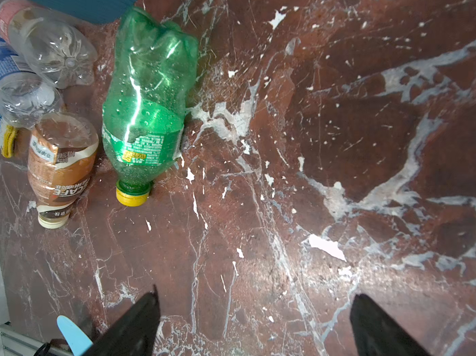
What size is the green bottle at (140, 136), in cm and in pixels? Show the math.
True size ≈ 15.8 cm
Endpoints: (127, 206), (162, 23)
Size in the image = √((162 - 127)² + (206 - 23)²) = 186 px
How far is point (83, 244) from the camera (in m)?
0.326
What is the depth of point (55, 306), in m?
0.390
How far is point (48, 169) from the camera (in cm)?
24.1
